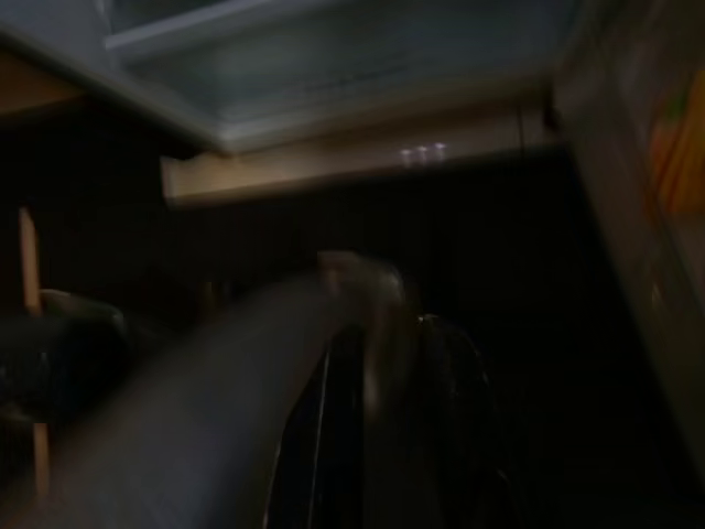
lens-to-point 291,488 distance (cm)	6.4
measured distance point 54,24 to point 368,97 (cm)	36.2
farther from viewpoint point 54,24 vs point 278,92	point 278,92
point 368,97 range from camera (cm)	60.4
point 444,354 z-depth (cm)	8.4
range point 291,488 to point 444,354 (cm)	3.7
